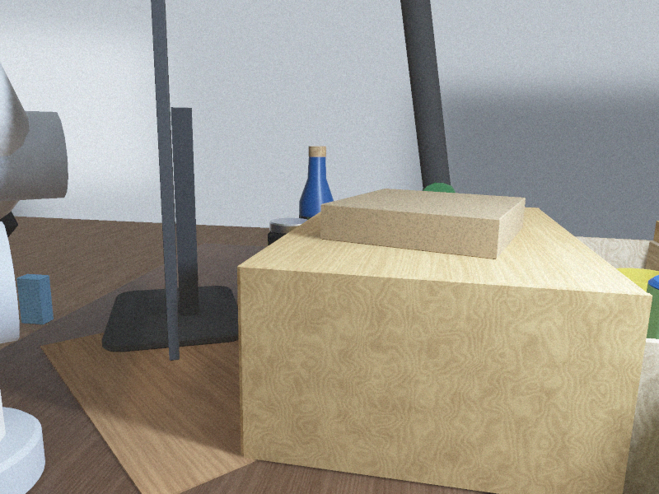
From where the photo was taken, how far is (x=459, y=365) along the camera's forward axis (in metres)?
0.37

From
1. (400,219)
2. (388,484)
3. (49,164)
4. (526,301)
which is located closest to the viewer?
(526,301)

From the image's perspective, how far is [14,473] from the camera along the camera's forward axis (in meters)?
0.36

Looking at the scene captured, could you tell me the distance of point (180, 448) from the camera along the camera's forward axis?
43.6 centimetres

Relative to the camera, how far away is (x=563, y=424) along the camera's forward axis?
14.48 inches

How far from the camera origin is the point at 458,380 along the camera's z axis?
1.235ft

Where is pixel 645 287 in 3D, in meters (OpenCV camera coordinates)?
(0.329, 0.042, 0.557)

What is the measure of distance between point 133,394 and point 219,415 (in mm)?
98

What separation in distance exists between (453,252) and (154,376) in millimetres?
336

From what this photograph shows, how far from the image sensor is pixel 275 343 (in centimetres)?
39.9

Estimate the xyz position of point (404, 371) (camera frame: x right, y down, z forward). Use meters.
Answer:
(0.053, 0.089, 0.383)

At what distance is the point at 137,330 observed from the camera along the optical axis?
0.66m

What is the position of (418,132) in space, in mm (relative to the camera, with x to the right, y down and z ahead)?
(157, -202, 948)

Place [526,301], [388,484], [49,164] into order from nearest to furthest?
[526,301]
[388,484]
[49,164]

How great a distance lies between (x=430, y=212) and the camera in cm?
45.0

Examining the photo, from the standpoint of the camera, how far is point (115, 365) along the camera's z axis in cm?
58.6

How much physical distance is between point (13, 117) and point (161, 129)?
16.5cm

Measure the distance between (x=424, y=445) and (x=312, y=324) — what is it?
12.1 centimetres

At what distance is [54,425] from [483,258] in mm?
396

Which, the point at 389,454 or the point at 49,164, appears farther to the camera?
the point at 49,164

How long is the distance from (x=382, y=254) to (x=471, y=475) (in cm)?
17.8

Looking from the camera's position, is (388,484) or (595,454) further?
(388,484)
